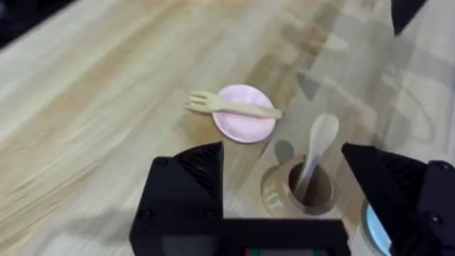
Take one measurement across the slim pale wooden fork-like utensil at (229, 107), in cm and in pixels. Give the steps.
Real size: about 11.3 cm
Edge pixels: (189, 98), (279, 119)
Size in pixels = sqrt((279 - 189)^2 + (119 - 98)^2) = 92 px
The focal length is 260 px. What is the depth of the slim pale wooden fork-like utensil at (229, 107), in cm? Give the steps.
Depth = focal length * real size / size in pixels = 260 * 11.3 / 92 = 31.9 cm
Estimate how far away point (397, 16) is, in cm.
21.3
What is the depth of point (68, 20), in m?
0.334
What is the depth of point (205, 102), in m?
0.305
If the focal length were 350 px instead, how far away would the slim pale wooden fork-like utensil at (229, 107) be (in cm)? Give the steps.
Depth = focal length * real size / size in pixels = 350 * 11.3 / 92 = 43.0 cm
